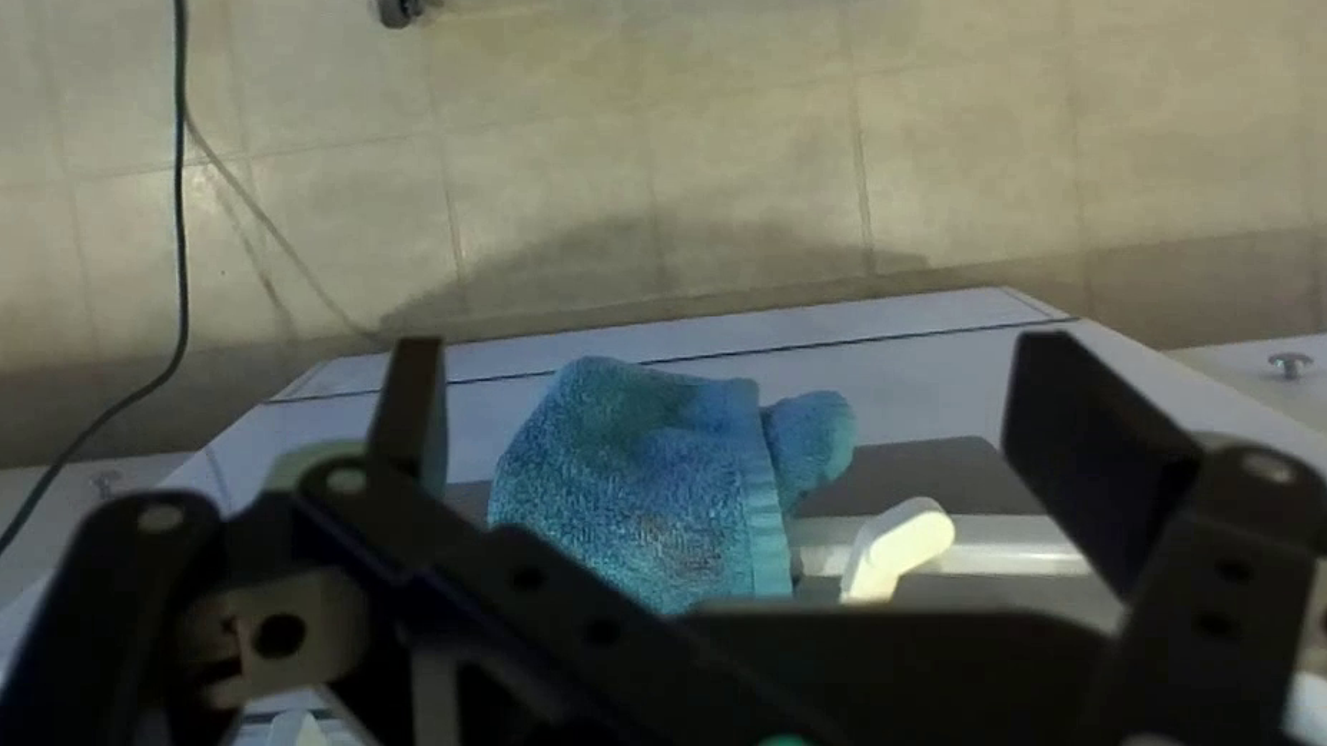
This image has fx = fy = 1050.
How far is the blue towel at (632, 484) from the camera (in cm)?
42.7
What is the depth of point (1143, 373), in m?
0.688
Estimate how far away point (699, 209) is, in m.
1.134
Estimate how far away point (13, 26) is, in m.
1.231
